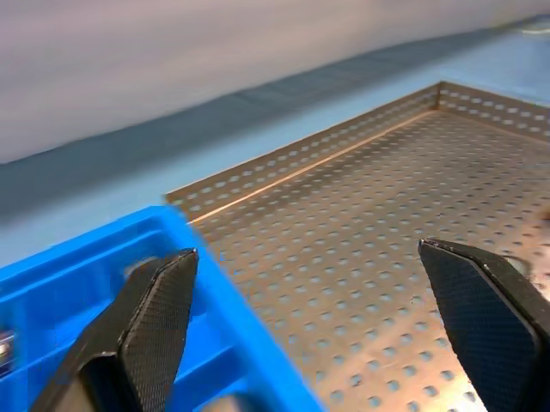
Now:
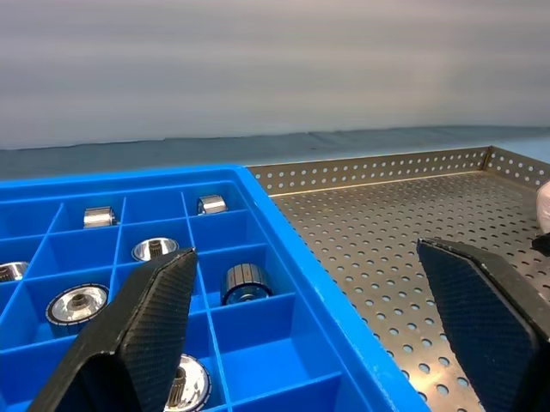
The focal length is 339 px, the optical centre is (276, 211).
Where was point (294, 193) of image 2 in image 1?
[240, 198]
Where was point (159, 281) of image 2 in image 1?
on the gripper
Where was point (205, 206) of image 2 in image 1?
hidden
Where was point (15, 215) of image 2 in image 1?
out of view
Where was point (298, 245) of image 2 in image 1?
[275, 367]
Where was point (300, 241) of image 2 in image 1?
[275, 357]
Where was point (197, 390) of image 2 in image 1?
out of view
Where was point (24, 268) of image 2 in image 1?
out of view
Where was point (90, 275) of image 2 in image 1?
out of view
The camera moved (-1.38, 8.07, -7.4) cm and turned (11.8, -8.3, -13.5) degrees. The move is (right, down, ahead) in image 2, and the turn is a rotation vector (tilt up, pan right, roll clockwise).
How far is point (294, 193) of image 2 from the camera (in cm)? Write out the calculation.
In image 1: (240, 198)
Lens distortion: small
Without the rotation = (240, 198) rotated by (-11.8, 8.3, 13.5) degrees = (285, 265)
Parallax in y = 265 - 193 = 72 px
Pixels from centre = 265 - 211 = 54 px
Depth = (focal length × move down - pixels from centre × move ahead) / parallax = (339 × 8.07 - 54 × (-7.4)) / 72 = (2735.73 - (-399.6)) / 72 = 3135.33 / 72 = 43.5 cm
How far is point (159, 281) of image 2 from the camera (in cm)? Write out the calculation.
In image 1: it moves with the camera, so can't triangulate
Estimated depth ≈ 7.7 cm
